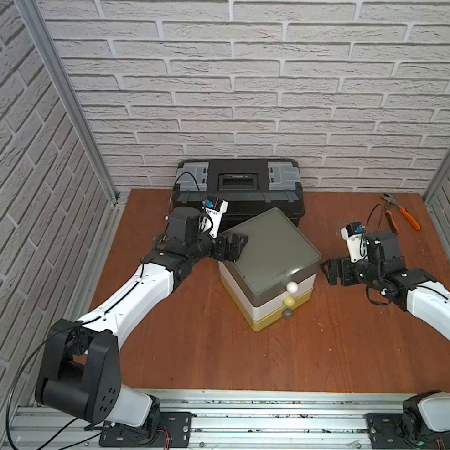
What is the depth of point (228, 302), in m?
0.965
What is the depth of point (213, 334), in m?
0.897
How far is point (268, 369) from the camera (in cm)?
84.0
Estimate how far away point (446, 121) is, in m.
1.027
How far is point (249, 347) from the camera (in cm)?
88.0
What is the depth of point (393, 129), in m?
1.059
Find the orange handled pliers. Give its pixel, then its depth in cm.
(389, 208), 119.7 cm
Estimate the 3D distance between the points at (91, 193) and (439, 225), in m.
1.244
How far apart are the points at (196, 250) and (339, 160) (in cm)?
67.2
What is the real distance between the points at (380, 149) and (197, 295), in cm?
76.8
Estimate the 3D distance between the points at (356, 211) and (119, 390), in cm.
95.7
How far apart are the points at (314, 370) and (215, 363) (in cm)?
25.7
